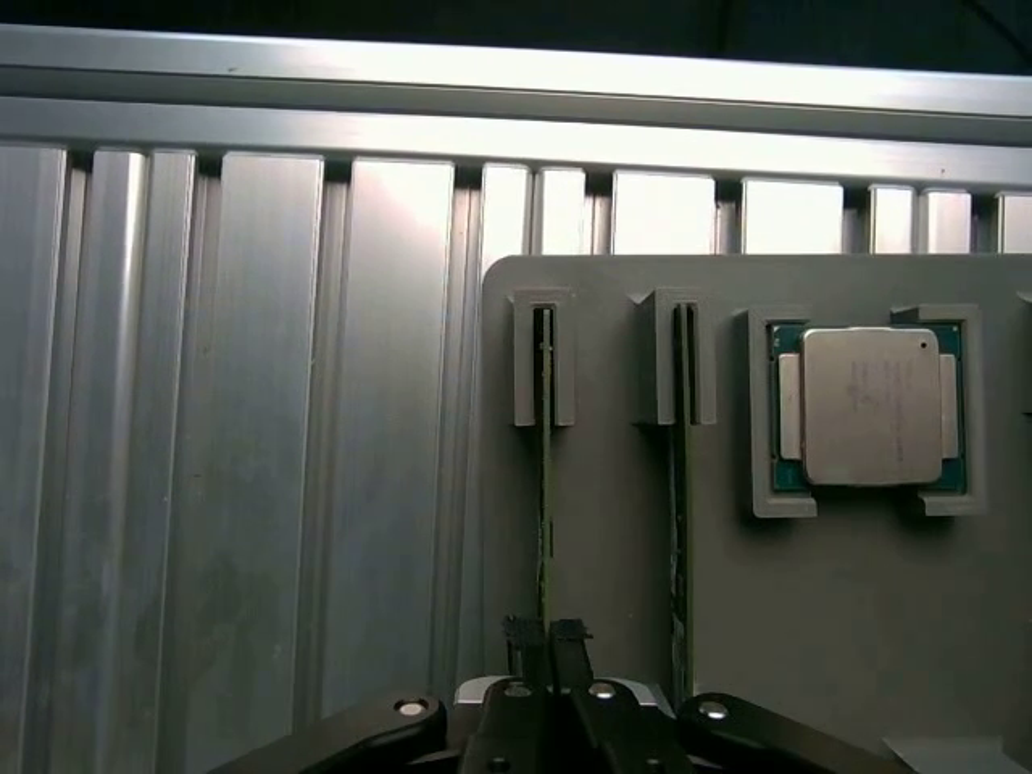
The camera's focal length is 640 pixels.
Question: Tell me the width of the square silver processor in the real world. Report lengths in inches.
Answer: I'd say 1.5 inches.

